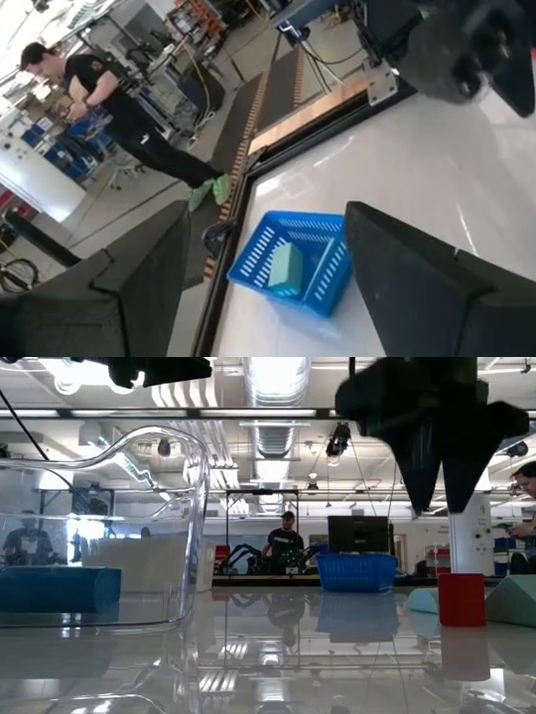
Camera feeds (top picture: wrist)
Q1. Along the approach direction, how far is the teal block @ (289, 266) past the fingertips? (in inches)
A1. 11.9 in more.

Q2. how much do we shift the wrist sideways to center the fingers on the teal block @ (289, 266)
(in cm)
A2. 5.7 cm to the right, approximately.

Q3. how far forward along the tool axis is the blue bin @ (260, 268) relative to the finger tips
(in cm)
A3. About 34.4 cm along the axis.

